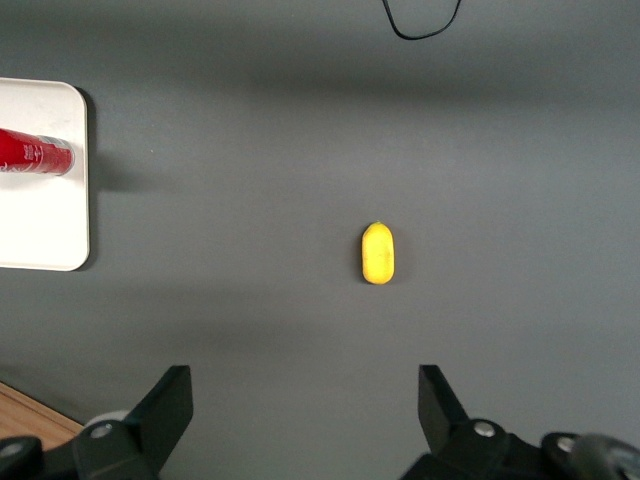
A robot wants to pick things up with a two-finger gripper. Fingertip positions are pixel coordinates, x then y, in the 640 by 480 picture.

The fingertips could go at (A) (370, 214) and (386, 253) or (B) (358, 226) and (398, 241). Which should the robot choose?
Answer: B

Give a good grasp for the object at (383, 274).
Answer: [[354, 252], [397, 250]]

